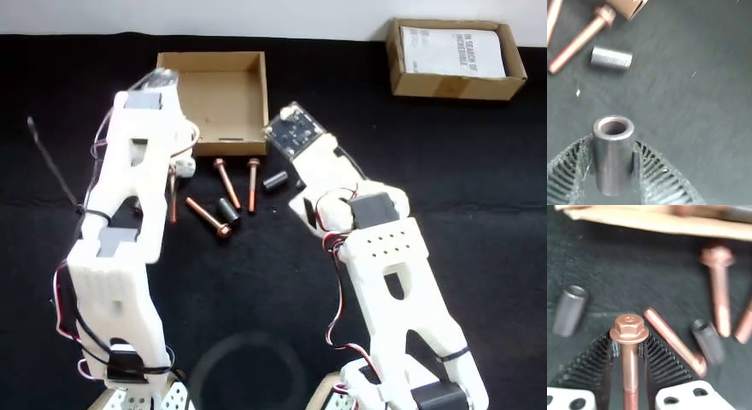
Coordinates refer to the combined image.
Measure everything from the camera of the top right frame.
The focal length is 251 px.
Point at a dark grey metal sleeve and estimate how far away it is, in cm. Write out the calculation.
Pixel: (613, 164)
Edge pixels: (613, 115), (613, 196)
Span in the image = 196 − 115 = 81 px
Physical span ≈ 4.1 cm
Depth = focal length × physical span / span in the image = 251 × 4.1 / 81 = 12.7 cm
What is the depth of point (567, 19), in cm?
23.8
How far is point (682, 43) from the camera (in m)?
0.27
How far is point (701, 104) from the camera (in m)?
0.27
